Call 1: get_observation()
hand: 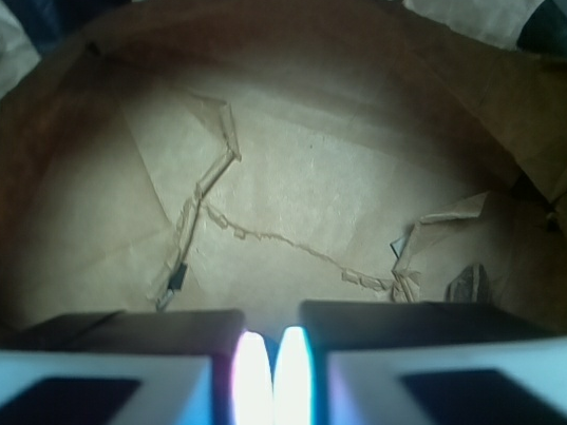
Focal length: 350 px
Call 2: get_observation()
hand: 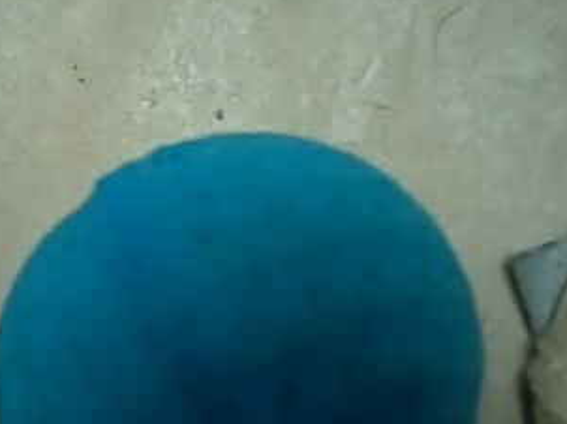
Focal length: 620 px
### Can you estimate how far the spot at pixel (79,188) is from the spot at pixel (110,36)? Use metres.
0.015 metres

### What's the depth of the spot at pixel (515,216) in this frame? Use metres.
0.062 metres

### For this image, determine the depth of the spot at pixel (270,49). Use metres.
0.062 metres

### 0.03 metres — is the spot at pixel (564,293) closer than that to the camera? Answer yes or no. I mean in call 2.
no

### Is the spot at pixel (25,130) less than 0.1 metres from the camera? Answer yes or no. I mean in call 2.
yes

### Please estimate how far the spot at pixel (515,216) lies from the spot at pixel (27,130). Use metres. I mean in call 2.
0.049 metres

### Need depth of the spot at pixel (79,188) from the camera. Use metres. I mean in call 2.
0.061 metres

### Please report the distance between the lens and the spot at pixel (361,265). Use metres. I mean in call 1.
0.180 metres

